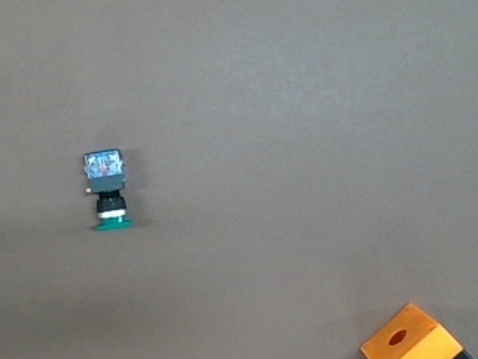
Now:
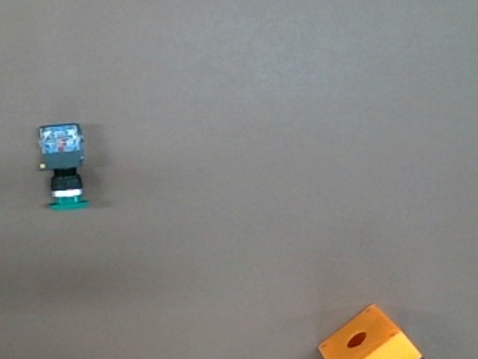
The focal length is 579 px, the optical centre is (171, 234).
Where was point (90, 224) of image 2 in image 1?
[134, 242]
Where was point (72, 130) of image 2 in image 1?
[114, 155]
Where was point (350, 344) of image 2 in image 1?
[391, 342]
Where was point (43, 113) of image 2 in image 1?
[87, 142]
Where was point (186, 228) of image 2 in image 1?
[225, 240]
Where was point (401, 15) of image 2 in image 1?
[413, 27]
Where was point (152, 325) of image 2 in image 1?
[198, 336]
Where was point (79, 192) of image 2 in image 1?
[123, 213]
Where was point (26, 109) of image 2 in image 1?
[70, 139]
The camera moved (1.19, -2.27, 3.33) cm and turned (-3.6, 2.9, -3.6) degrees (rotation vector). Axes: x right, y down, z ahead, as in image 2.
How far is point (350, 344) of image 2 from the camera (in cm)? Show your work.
Match in image 1: (391, 342)
Lens distortion: small
With the camera's turn undone = (391, 342) rotated by (3.6, -2.9, 3.6) degrees = (350, 315)
Shift in y = 315 - 344 = -29 px
Pixels from centre = 315 - 234 = 81 px
Depth = (focal length * move down - pixels from centre * move ahead) / shift = (579 * (-2.27) - 81 * 3.33) / (-29) = (-1314.33 - 269.73) / (-29) = -1584.06 / (-29) = 54.6 cm
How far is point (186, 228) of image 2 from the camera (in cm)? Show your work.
Match in image 1: (225, 240)
Lens distortion: small
With the camera's turn undone = (225, 240) rotated by (3.6, -2.9, 3.6) degrees = (196, 206)
Shift in y = 206 - 228 = -22 px
Pixels from centre = 206 - 234 = -28 px
Depth = (focal length * move down - pixels from centre * move ahead) / shift = (579 * (-2.27) - (-28) * 3.33) / (-22) = (-1314.33 - (-93.24)) / (-22) = -1221.09 / (-22) = 55.5 cm
